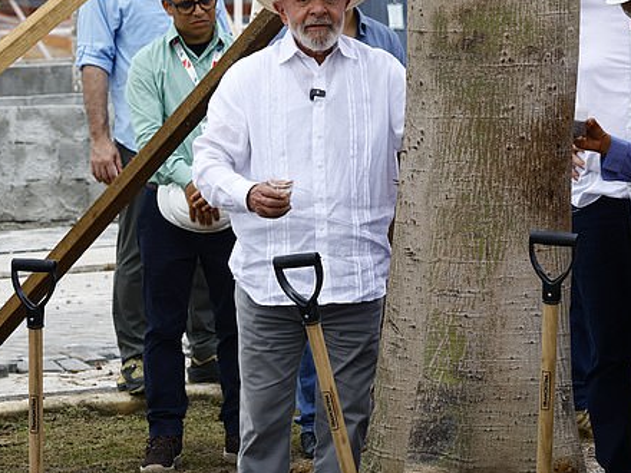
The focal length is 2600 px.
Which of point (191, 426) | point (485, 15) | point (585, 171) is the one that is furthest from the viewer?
point (191, 426)

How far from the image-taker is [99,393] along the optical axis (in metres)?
12.1

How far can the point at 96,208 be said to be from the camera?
8746mm

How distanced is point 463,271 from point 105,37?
462 cm

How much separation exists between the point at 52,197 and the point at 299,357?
14122 millimetres

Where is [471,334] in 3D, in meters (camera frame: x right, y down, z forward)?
(0.44, 0.28, 7.43)

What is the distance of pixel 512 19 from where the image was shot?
732cm

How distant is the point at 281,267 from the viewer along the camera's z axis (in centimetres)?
699

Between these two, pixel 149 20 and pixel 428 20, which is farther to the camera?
pixel 149 20

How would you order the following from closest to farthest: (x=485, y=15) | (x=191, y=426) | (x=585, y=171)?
1. (x=485, y=15)
2. (x=585, y=171)
3. (x=191, y=426)

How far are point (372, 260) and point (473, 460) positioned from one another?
0.89m

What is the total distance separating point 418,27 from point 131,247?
4.69 metres

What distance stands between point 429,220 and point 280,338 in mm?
837

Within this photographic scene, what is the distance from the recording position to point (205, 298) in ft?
40.6

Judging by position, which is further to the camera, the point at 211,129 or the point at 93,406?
the point at 93,406

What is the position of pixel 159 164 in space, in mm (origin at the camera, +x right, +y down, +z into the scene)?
(-530, -247, 8857)

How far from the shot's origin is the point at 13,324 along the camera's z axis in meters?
8.92

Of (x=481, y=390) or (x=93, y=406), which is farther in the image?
(x=93, y=406)

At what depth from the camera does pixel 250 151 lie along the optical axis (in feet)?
26.8

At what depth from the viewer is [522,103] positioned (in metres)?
7.35

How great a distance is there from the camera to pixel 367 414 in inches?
326

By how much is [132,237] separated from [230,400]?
1713mm

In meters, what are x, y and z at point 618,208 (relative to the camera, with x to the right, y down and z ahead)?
(1.04, -0.10, 8.95)
